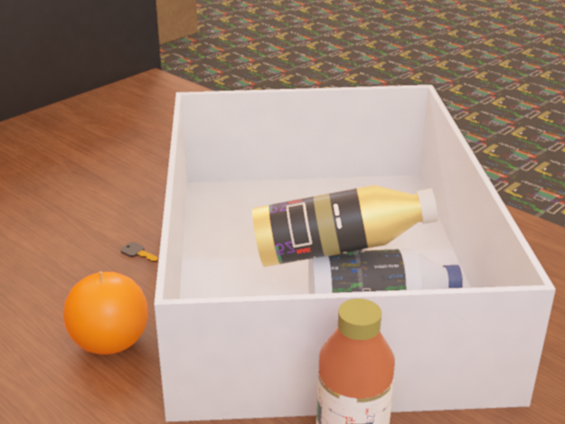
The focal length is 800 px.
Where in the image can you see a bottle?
(354, 392)

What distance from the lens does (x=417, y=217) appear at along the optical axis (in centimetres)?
71.4

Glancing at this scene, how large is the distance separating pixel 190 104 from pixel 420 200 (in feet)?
1.119

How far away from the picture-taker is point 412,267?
734 millimetres

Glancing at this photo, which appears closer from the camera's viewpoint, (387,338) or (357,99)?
(387,338)

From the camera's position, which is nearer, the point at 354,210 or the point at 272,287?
the point at 354,210

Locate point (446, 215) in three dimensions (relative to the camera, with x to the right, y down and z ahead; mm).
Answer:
(180, 4, 889)

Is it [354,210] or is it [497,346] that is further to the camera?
[354,210]

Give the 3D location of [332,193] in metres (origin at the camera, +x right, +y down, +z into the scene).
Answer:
(0.044, -0.016, 0.722)

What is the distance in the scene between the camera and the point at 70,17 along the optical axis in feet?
3.840

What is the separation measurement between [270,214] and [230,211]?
22.3 centimetres

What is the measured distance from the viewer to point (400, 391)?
0.654 m

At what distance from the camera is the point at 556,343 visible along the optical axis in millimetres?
740

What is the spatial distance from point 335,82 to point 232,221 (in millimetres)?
2011

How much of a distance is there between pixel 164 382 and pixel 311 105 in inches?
16.87

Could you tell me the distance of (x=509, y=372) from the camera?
0.652 meters

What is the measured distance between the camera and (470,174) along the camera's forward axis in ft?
2.607

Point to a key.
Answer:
[136,250]

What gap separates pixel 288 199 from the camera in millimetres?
955
